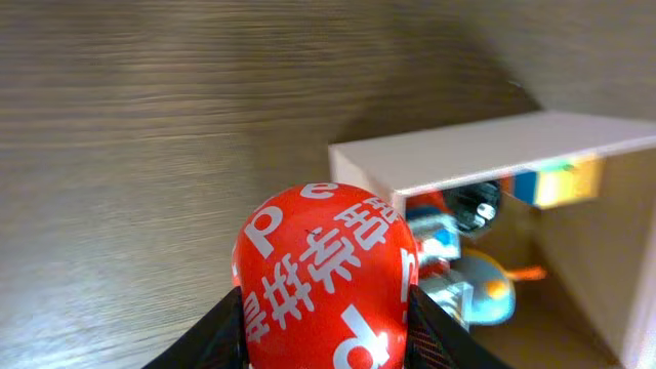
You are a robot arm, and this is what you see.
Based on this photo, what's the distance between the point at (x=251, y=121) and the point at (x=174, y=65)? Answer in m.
Approximately 0.055 meters.
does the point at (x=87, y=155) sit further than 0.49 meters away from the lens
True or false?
False.
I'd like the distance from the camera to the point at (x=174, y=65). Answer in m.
Approximately 0.197 meters.
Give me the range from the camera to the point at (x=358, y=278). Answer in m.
Approximately 0.077 meters.
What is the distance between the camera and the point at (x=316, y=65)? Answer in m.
Approximately 0.216 meters.
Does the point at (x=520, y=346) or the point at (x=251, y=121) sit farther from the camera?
The point at (x=520, y=346).
